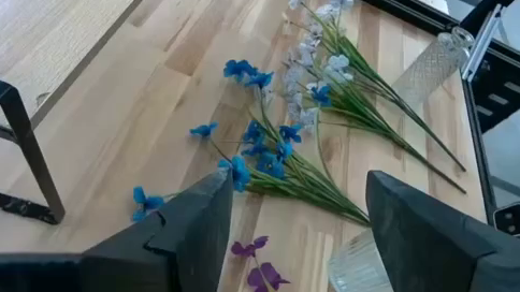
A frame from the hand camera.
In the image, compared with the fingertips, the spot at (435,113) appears higher.
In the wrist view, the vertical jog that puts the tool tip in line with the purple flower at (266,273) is 181 mm down.
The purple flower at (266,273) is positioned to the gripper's left.
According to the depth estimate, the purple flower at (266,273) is 320 mm from the camera.
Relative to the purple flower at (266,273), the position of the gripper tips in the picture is higher.
